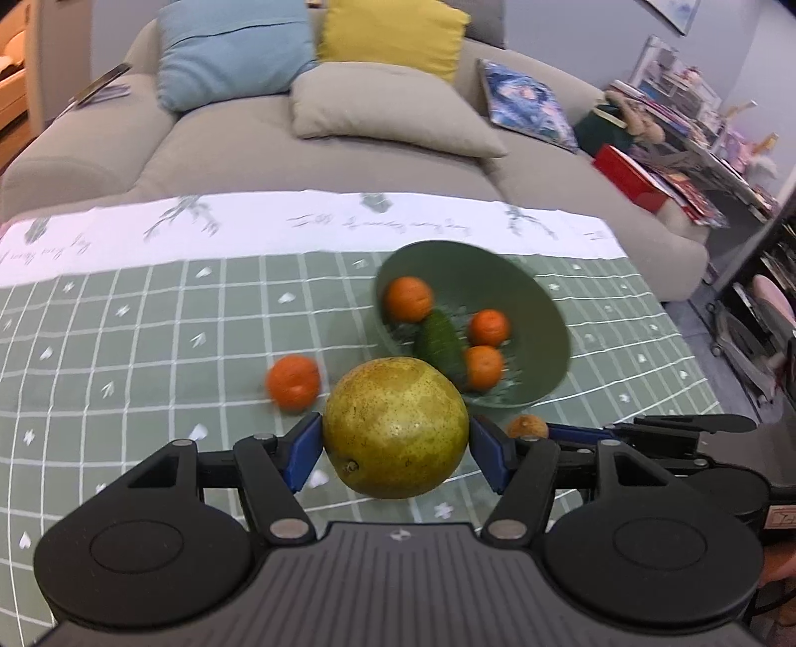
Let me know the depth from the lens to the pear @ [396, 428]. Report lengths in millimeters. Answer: 123
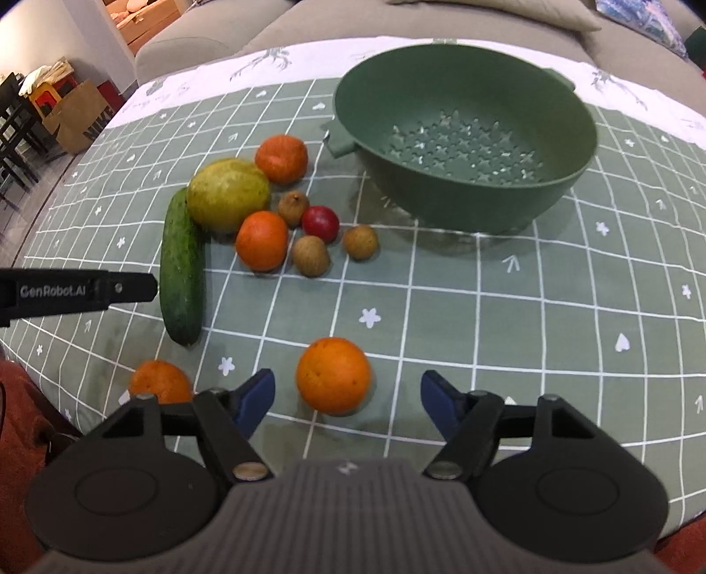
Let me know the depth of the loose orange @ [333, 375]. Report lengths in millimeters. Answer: 173
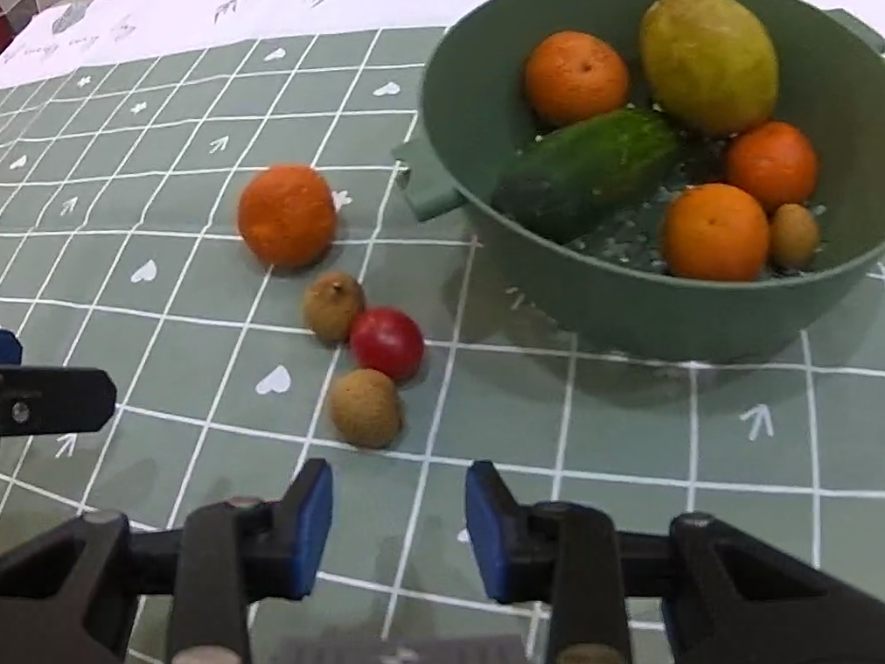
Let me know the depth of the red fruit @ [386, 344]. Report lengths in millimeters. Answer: 243
